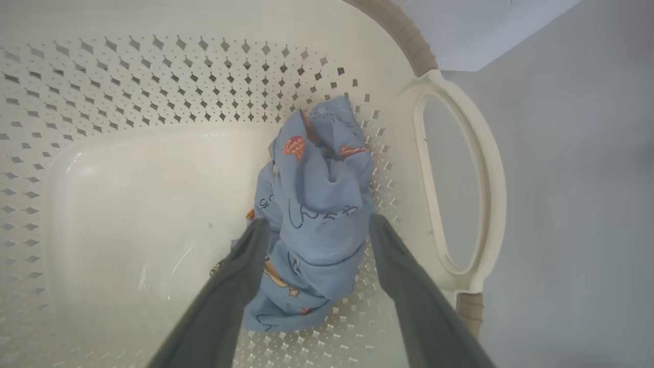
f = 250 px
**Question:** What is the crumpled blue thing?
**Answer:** It is a piece of soft fabric with a printed pattern, possibly a garment.

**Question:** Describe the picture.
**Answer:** A gripper's two dark fingers reach over a crumpled blue printed cloth lying in a pale plastic basket with small holes in its sides.

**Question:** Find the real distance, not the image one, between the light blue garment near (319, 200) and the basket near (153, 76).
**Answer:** About 158 millimeters.

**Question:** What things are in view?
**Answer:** A cream perforated basket with a handle, a crumpled blue printed cloth, and two dark gripper fingers are in view.

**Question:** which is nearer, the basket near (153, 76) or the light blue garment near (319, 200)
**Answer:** The light blue garment.

